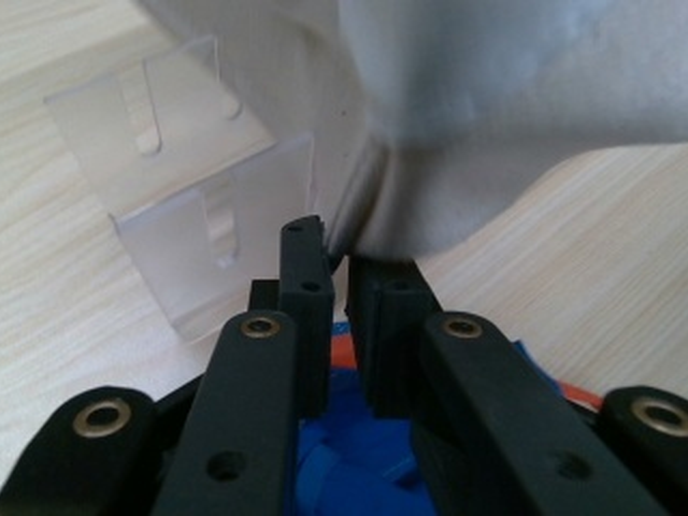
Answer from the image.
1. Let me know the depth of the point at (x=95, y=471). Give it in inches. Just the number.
1.9
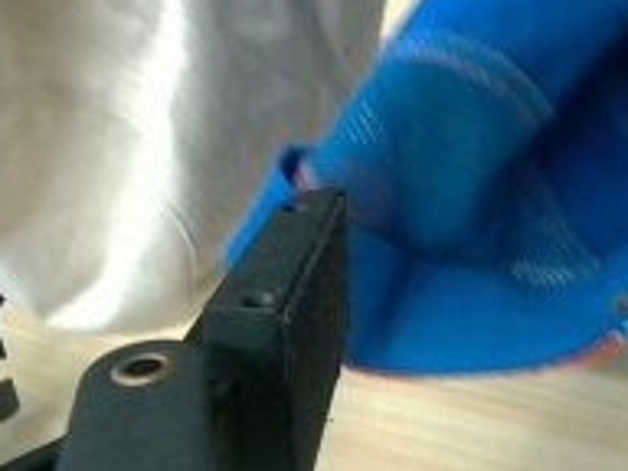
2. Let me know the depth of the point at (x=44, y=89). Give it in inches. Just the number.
9.5
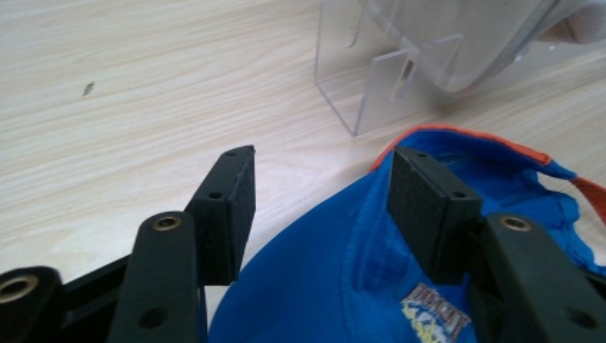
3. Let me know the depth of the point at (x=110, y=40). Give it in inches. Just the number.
10.7
